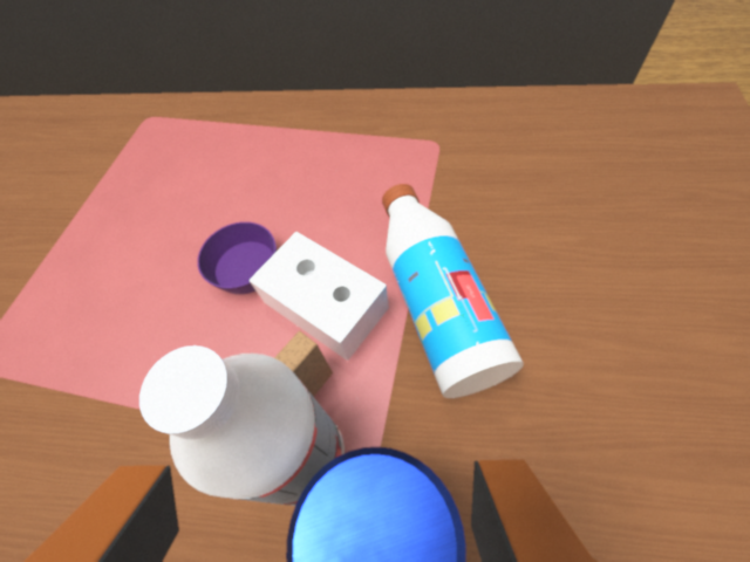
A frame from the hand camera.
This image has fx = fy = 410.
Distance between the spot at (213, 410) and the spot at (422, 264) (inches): 7
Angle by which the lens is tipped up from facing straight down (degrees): 30
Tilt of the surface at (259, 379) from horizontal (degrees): 62
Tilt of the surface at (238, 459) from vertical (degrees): 28
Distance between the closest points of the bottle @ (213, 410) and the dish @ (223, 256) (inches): 4
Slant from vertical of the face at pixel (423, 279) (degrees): 59
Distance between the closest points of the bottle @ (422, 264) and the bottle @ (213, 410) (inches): 3
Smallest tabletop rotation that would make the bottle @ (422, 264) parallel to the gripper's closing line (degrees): 73
